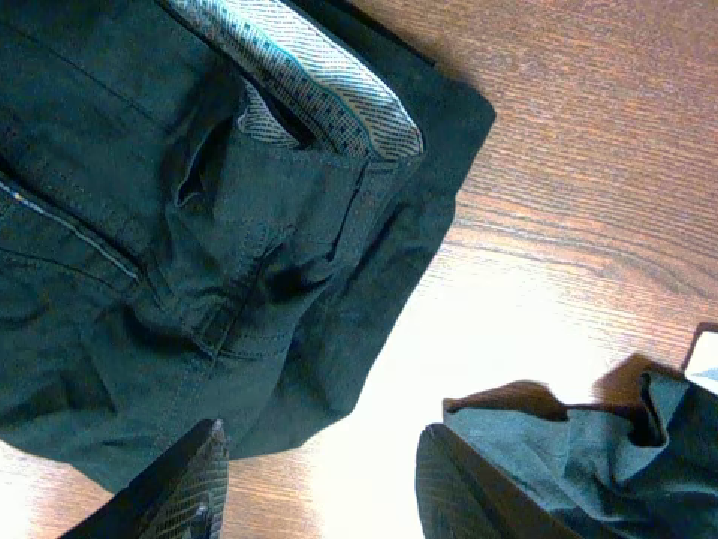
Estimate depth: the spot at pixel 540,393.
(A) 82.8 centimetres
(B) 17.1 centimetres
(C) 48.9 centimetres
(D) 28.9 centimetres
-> (D)
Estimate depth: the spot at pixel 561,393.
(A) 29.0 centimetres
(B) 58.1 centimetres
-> (A)
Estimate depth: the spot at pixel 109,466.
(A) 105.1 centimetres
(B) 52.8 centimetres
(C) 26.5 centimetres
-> (C)
